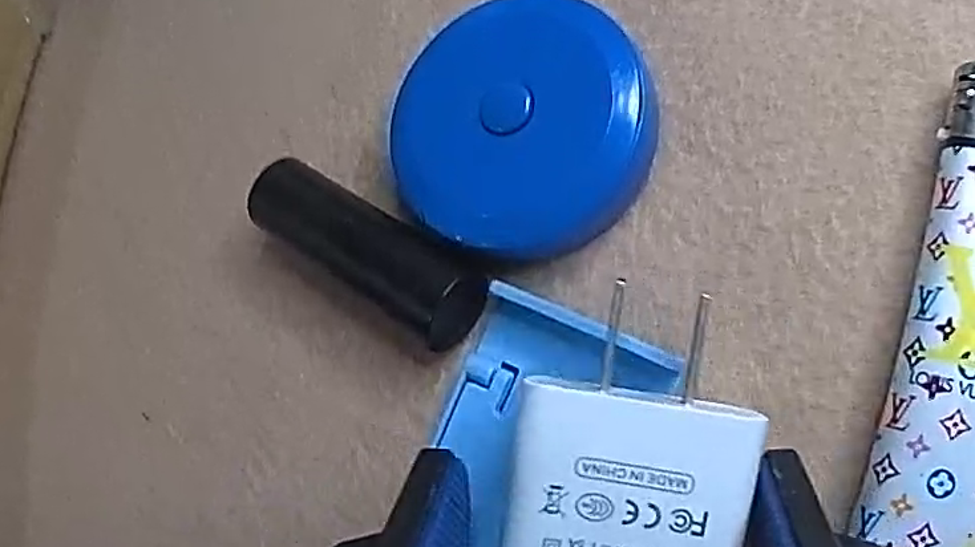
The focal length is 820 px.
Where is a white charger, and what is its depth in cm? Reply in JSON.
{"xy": [626, 514], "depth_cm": 10.6}
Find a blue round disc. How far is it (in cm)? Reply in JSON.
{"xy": [522, 137], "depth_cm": 14.0}
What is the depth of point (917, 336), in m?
0.119
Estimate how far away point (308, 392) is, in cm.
15.7
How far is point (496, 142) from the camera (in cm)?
14.1
